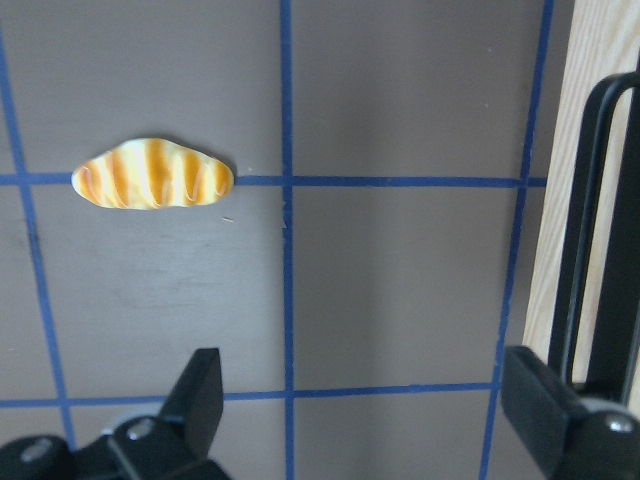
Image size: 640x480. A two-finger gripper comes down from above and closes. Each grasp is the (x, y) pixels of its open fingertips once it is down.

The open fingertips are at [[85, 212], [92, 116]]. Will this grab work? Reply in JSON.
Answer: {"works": false, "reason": "off_balance"}

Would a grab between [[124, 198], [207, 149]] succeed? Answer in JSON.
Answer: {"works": false, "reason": "finger_hits_object"}

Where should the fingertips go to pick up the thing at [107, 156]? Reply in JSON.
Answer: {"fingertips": [[150, 126], [162, 215]]}

